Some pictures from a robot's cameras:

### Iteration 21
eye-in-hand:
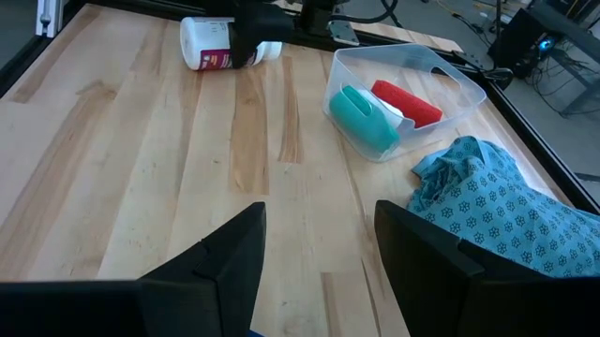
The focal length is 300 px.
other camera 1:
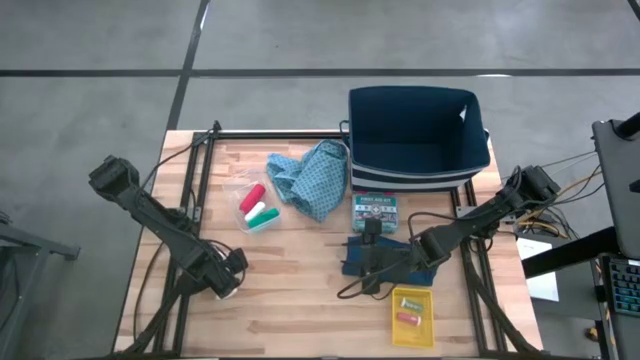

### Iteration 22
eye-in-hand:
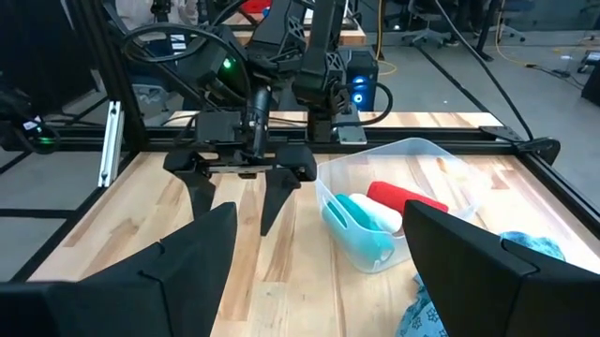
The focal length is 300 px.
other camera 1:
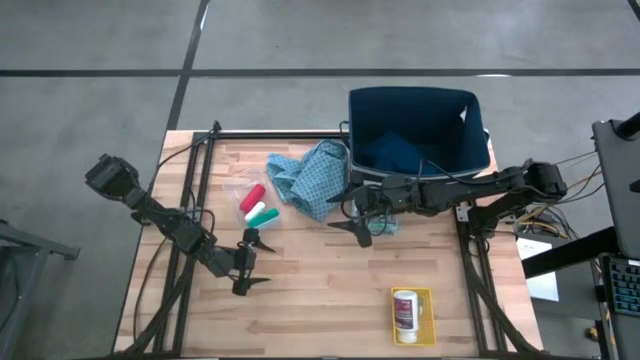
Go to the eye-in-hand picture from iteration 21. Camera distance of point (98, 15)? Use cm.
44.2 cm.
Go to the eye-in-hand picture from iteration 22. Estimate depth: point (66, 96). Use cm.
288.4 cm.
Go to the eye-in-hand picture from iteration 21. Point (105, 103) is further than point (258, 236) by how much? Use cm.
24.9 cm.
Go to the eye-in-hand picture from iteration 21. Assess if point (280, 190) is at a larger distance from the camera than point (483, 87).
No.
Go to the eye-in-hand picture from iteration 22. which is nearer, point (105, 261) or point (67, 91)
Point (105, 261).
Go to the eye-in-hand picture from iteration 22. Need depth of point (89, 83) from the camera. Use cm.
314.9 cm.
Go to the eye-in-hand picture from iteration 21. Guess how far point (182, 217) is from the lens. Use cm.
27.3 cm.
